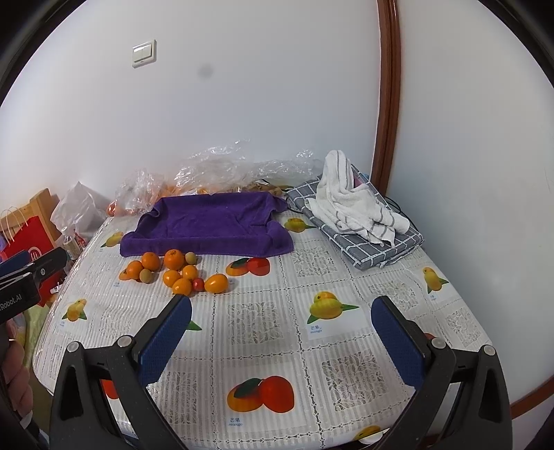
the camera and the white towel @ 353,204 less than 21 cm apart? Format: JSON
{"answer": false}
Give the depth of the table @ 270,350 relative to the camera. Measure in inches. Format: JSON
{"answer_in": 10.4}
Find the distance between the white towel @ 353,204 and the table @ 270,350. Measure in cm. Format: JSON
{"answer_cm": 33.6}
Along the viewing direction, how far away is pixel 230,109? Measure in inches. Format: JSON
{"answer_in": 21.6}
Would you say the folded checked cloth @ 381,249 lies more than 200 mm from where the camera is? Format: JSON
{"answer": true}
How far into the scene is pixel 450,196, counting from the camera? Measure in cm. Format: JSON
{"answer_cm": 41.5}
